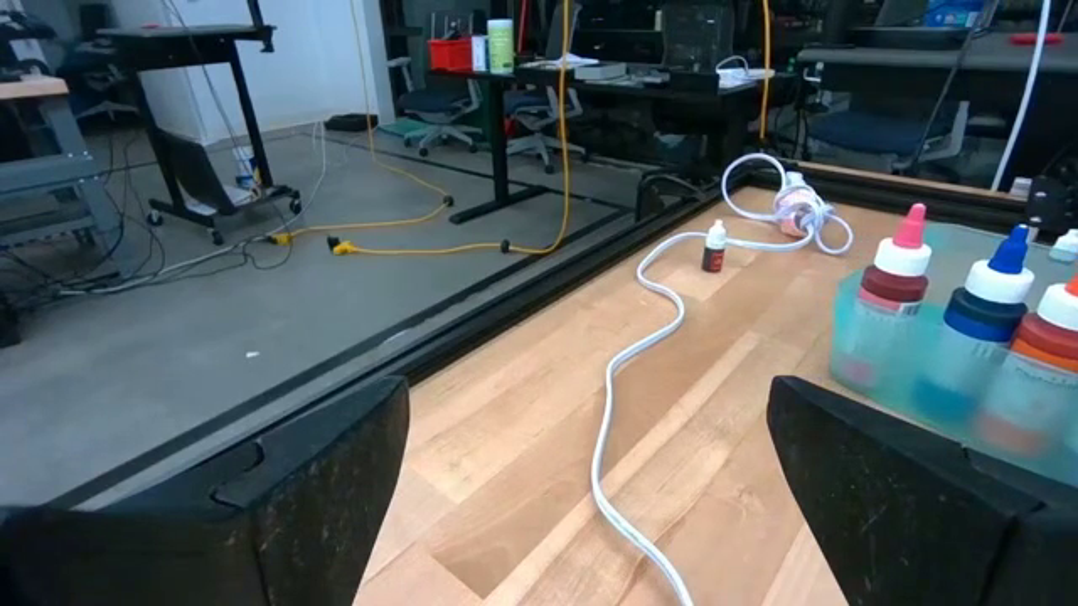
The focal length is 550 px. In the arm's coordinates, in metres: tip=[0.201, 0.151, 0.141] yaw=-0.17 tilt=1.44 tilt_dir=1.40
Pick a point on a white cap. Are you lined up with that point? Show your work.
White cap: pixel (1001, 287)
Going straight down, the gripper lands: below the image
Error right in the image ≈ 0.238 m
Error up in the image ≈ 0.179 m
Image right, in the arm's axes = (cos(yaw), sin(yaw)) = (cos(-0.17), sin(-0.17)) = (0.986, -0.169)
Image up, in the arm's axes = (-sin(yaw), cos(yaw)) = (0.169, 0.986)
Move = error right × image right + error up × image up = 0.238 × (0.986, -0.169) + 0.179 × (0.169, 0.986) = (0.265, 0.136) m
Target = tip + move = (0.201, 0.151) + (0.265, 0.136) = (0.466, 0.287) m
Length of the move = √(0.265² + 0.136²) = 0.298 m
Lined up (within 0.02 m)? 0.298 ≥ 0.02, so no
